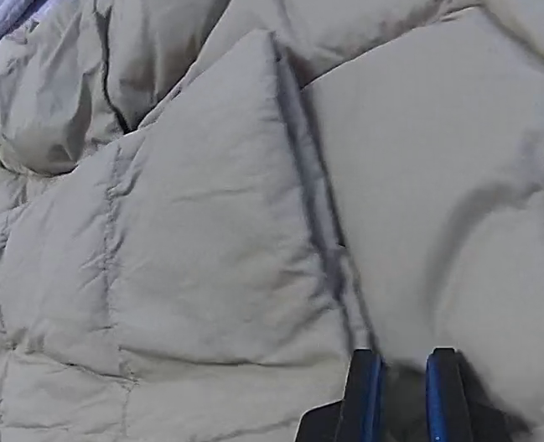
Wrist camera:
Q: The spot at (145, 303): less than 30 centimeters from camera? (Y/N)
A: Y
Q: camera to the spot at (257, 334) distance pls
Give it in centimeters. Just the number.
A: 14
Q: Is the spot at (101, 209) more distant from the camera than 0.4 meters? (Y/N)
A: N
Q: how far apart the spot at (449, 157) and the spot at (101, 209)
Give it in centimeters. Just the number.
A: 14
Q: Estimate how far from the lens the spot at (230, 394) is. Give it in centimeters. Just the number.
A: 14
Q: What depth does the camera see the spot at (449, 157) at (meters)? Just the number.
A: 0.13
